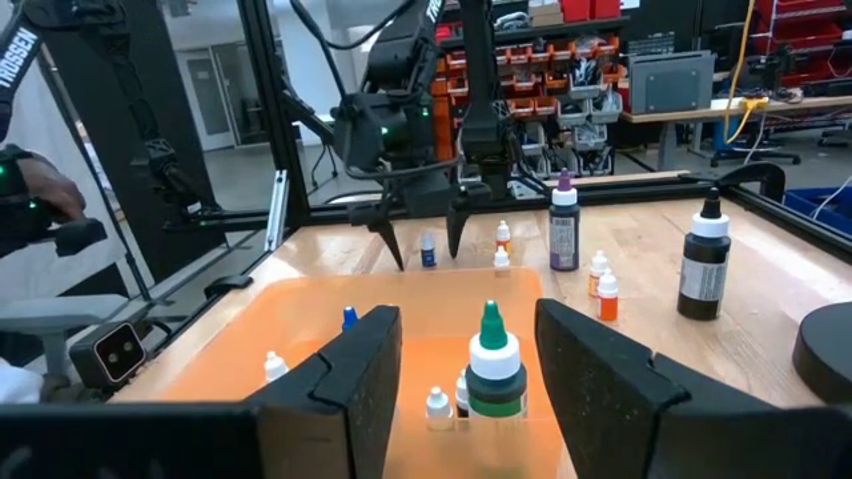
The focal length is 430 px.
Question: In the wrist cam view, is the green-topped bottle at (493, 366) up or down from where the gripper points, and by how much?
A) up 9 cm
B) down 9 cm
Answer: B) down 9 cm

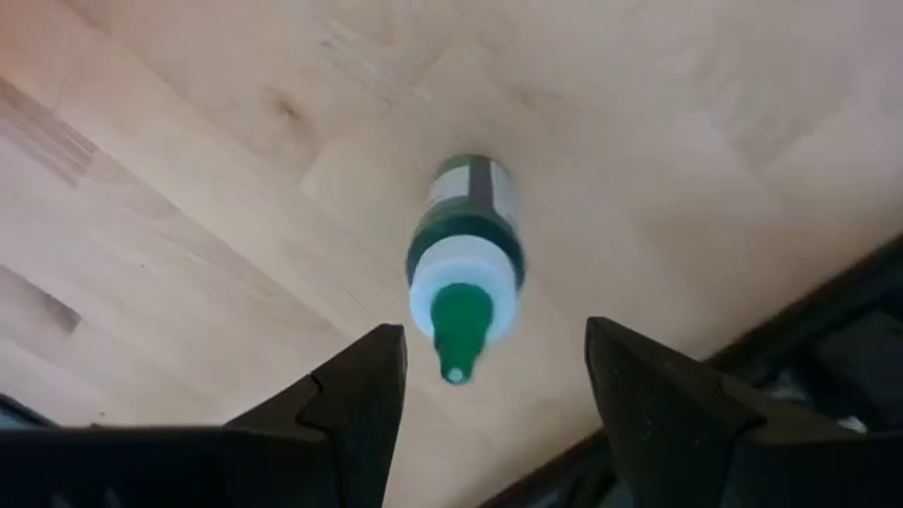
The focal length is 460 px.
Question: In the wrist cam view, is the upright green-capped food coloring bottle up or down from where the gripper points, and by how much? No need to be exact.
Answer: up 1 cm

